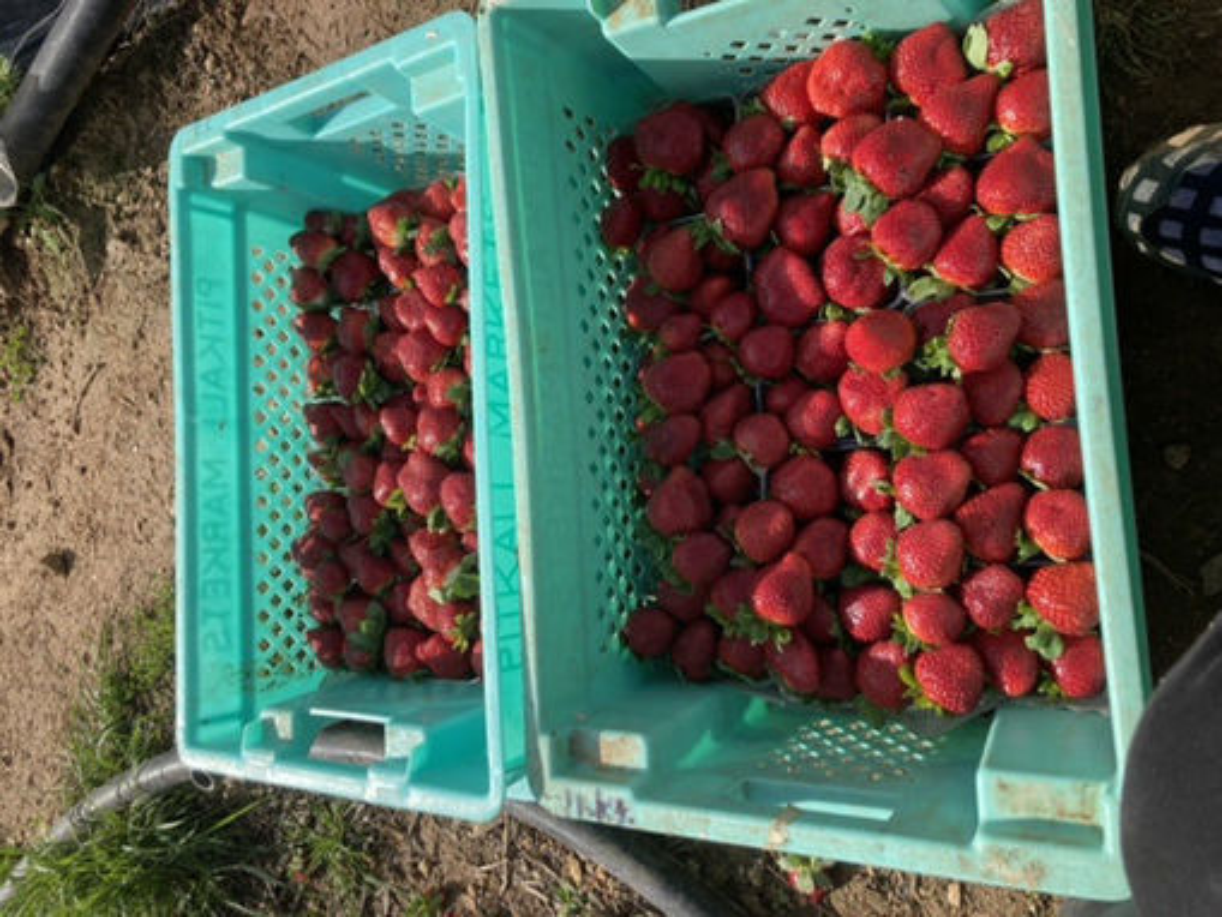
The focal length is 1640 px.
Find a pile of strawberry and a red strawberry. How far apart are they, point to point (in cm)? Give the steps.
Pile of strawberry: pixel (392, 438), depth ≈ 133.4 cm
Red strawberry: pixel (961, 114), depth ≈ 111.0 cm
Difference across the image ≈ 46.9 cm
Depth difference = 133.4 − 111.0 = 22.4 cm
Straight-line distance = √(difference across the image² + depth difference²) = √(46.9² + 22.4²) = 52.0 cm
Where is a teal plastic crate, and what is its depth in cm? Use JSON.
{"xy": [272, 440], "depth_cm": 139.3}
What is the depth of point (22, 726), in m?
1.716
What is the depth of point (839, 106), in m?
1.147
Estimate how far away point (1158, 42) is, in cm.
118.6
